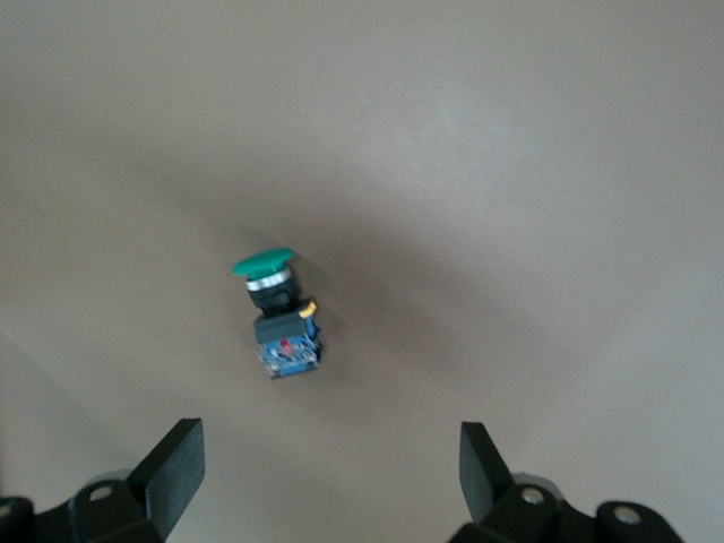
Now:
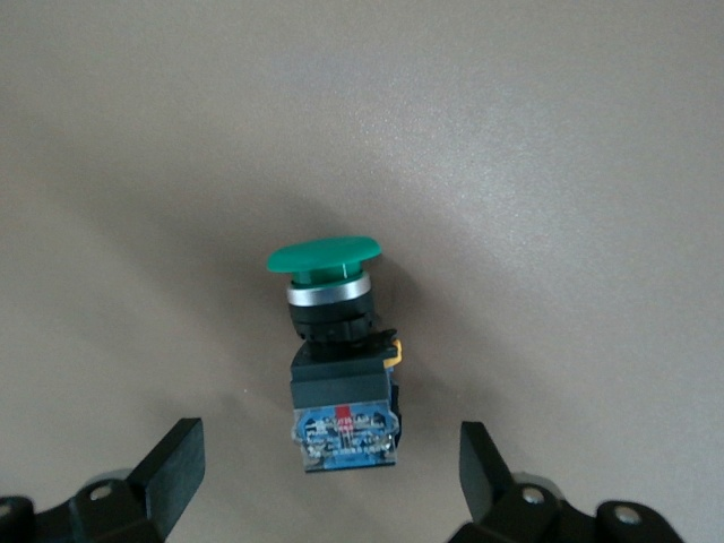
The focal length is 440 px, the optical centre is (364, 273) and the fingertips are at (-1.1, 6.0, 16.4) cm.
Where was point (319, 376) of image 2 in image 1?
[269, 325]
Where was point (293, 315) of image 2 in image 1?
[250, 295]
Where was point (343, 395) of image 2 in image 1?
[283, 334]
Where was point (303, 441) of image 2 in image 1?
[266, 362]
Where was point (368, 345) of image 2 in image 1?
[293, 306]
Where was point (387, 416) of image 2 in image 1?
[307, 342]
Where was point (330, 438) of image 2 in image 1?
[280, 358]
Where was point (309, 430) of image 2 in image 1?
[268, 355]
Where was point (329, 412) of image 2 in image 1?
[277, 344]
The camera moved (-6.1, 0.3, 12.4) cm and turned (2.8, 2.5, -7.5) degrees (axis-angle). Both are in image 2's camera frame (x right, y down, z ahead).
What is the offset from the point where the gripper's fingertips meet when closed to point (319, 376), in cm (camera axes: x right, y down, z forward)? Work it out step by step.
In image 1: (269, 325)
Lens distortion: small
Without the rotation = (269, 325) rotated by (-2.8, -2.5, 7.5) degrees = (241, 333)
Disparity in x = 241 − 319 = -78 px
Pixels from centre = 241 − 364 = -123 px
Depth = (focal length × move right − pixels from centre × move ahead) / disparity = (440 × (-6.1) − (-123) × 12.4) / (-78) = (-2684 − (-1525.2)) / (-78) = -1158.8 / (-78) = 14.9 cm
Right of the camera = (x − centre x) × depth / focal length = (319 − 364) × 14.9 / 440 = -1.5 cm
Down from the camera = (y − centre y) × depth / focal length = (376 − 273) × 14.9 / 440 = 3.5 cm
Offset = (right, down, depth) − fingertips = (-1.5, 3.5, 14.9) − (-1.1, 6.0, 16.4) = (-0.4, -2.5, -1.5) cm
Would the fingertips close on that exact spot? no
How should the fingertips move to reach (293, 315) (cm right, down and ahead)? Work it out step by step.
In image 1: (250, 295)
Lens distortion: small
Without the rotation = (250, 295) rotated by (-2.8, -2.5, 7.5) degrees = (226, 300)
Disparity in x = 226 − 293 = -67 px
Pixels from centre = 226 − 364 = -138 px
Depth = (focal length × move right − pixels from centre × move ahead) / disparity = (440 × (-6.1) − (-138) × 12.4) / (-67) = (-2684 − (-1711.2)) / (-67) = -972.8 / (-67) = 14.5 cm
Right of the camera = (x − centre x) × depth / focal length = (293 − 364) × 14.5 / 440 = -2.3 cm
Down from the camera = (y − centre y) × depth / focal length = (315 − 273) × 14.5 / 440 = 1.4 cm
Offset = (right, down, depth) − fingertips = (-2.3, 1.4, 14.5) − (-1.1, 6.0, 16.4) = (-1.2, -4.6, -1.9) cm
Would the fingertips close on that exact spot? no
